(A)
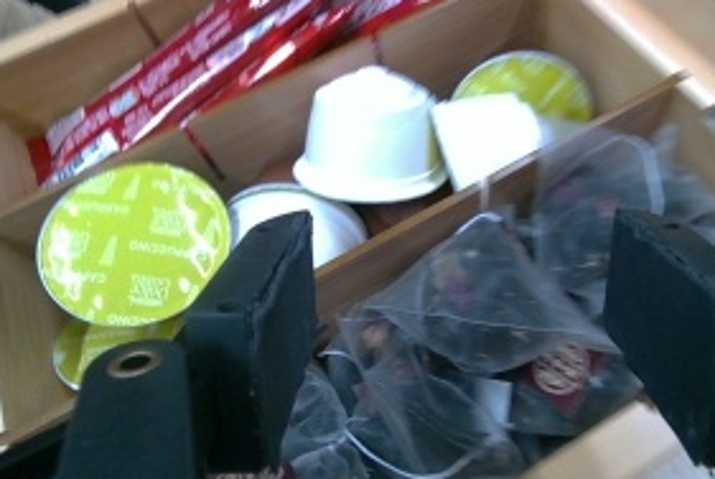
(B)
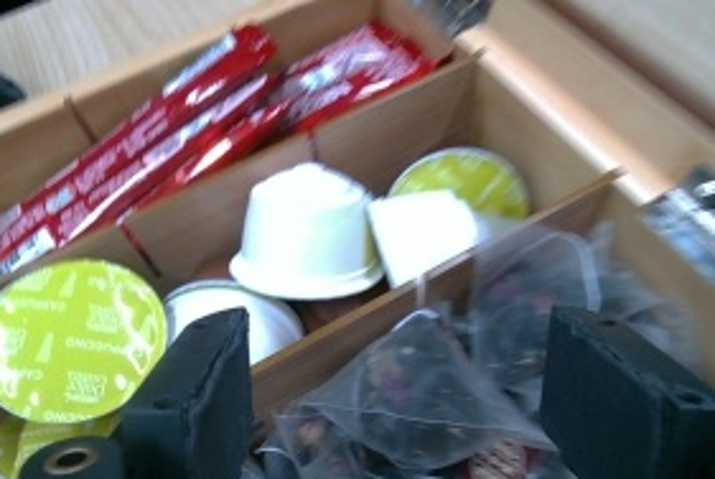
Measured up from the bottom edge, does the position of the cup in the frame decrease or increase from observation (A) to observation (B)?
decrease

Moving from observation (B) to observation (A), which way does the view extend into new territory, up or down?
down

